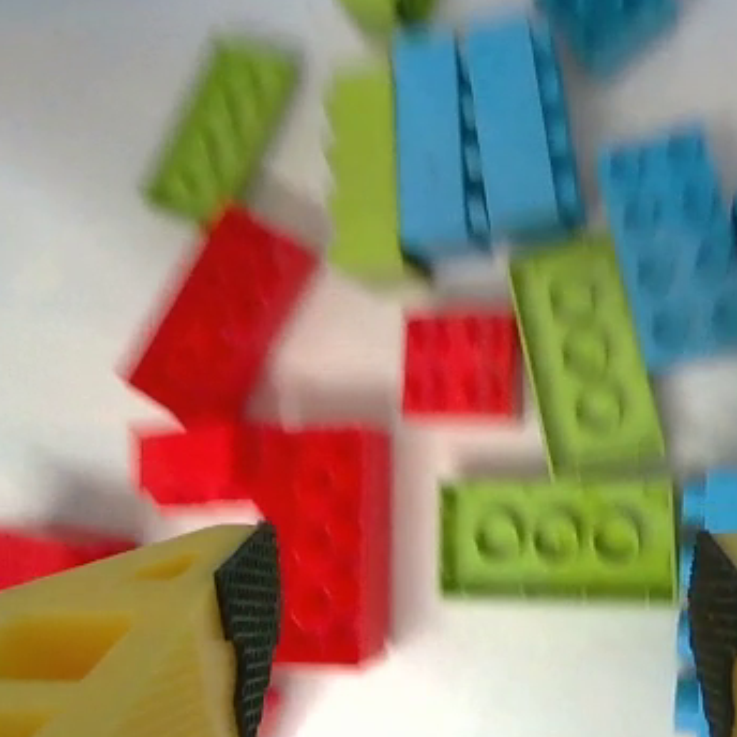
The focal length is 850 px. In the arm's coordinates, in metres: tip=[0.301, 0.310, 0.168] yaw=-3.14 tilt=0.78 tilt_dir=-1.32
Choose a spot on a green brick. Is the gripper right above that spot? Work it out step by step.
Green brick: at (585, 540)
Spot straight below the gripper: (604, 537)
Offset right in the image ≈ -0.006 m
Offset up in the image ≈ -0.001 m
Image right, in the arm's axes = (cos(yaw), sin(yaw)) = (cos(-3.14), sin(-3.14)) = (-1.000, -0.002)
Image up, in the arm's axes = (-sin(yaw), cos(yaw)) = (0.002, -1.000)
Move = offset right × image right + offset up × image up = -0.006 × (-1.000, -0.002) + (-0.001) × (0.002, -1.000) = (0.006, 0.001) m
New position = tip + move = (0.301, 0.310) + (0.006, 0.001) = (0.307, 0.311) m
Length of the move = √(0.006² + 0.001²) = 0.006 m
Lined up (within 0.02 m)? 0.006 < 0.02, so yes
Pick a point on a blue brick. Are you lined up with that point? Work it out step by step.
Blue brick: at (680, 256)
Spot straight below the gripper: (604, 537)
Offset right in the image ≈ 0.023 m
Offset up in the image ≈ 0.073 m
Image right, in the arm's axes = (cos(yaw), sin(yaw)) = (cos(-3.14), sin(-3.14)) = (-1.000, -0.002)
Image up, in the arm's axes = (-sin(yaw), cos(yaw)) = (0.002, -1.000)
Move = offset right × image right + offset up × image up = 0.023 × (-1.000, -0.002) + 0.073 × (0.002, -1.000) = (-0.023, -0.073) m
New position = tip + move = (0.301, 0.310) + (-0.023, -0.073) = (0.278, 0.237) m
Length of the move = √((-0.023)² + (-0.073)²) = 0.077 m
Lined up (within 0.02 m)? 0.077 ≥ 0.02, so no
